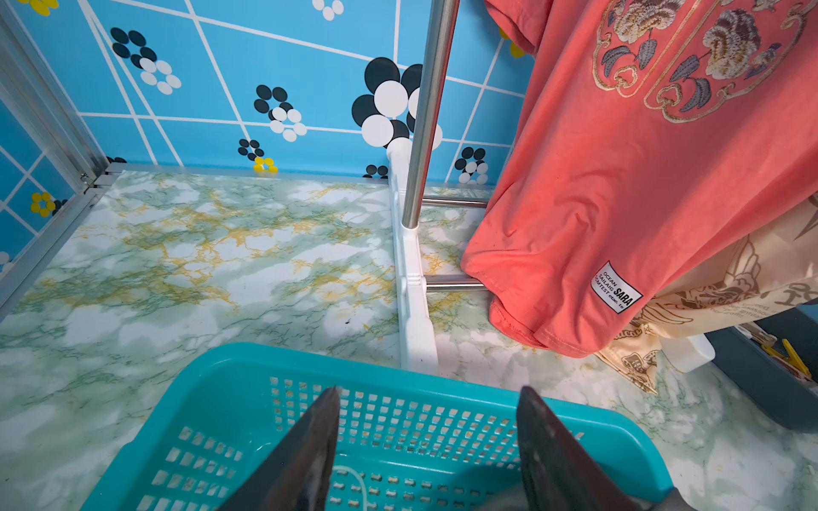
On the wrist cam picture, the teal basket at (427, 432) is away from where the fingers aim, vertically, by 0.154 m down.
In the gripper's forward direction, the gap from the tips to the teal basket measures 0.083 m.
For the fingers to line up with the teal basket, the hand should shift 0.004 m right.
